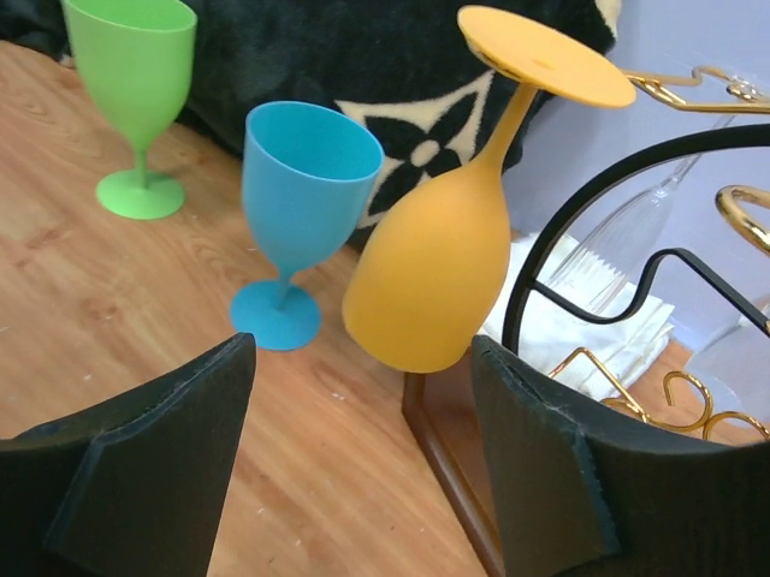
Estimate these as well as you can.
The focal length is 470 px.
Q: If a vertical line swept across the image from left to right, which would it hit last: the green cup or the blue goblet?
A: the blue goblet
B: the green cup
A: A
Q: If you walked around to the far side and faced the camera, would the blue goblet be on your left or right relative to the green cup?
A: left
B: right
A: A
